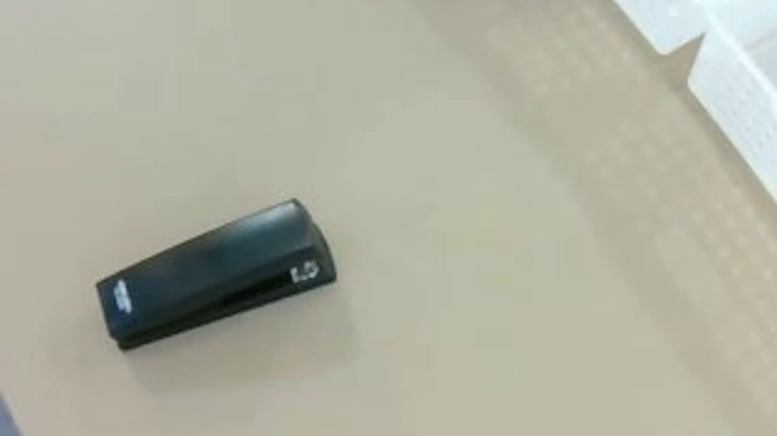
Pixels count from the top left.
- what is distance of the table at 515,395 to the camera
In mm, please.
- 450 mm
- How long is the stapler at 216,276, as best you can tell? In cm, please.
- 11.5 cm
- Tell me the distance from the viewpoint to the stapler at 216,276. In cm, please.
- 43.1 cm
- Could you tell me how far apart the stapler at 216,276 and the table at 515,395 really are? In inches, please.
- 6.4 in
